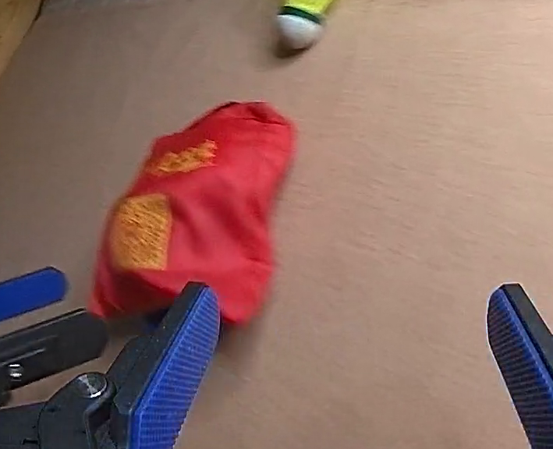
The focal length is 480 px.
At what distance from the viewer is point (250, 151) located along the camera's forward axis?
9.15 inches

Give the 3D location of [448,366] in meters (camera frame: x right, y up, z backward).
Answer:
(0.069, -0.061, -0.185)

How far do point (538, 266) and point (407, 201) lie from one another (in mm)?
68

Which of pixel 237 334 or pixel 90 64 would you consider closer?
pixel 237 334

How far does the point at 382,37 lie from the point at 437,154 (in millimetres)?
83

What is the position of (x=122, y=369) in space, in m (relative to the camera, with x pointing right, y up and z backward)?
(-0.030, -0.028, -0.088)

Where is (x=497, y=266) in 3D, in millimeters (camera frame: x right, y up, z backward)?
(90, -19, -185)

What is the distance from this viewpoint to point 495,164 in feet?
0.64

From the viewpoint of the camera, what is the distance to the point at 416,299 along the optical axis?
0.20 m

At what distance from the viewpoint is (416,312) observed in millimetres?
199

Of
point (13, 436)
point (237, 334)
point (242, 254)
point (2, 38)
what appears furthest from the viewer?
point (2, 38)

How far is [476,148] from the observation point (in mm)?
203

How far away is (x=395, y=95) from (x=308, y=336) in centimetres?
12.8

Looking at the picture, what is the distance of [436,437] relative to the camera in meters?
0.18

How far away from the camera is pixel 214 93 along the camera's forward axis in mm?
309

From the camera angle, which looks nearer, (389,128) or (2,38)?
(389,128)

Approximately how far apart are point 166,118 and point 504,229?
0.777 ft

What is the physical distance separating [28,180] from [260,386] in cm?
32.7

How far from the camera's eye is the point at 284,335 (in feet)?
0.76

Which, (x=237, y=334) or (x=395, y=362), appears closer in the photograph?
(x=395, y=362)

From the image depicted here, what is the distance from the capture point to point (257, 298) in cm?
21.6

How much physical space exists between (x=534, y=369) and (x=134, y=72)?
370mm

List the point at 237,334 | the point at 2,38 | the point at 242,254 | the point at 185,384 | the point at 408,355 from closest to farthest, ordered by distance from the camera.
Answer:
the point at 185,384
the point at 408,355
the point at 242,254
the point at 237,334
the point at 2,38
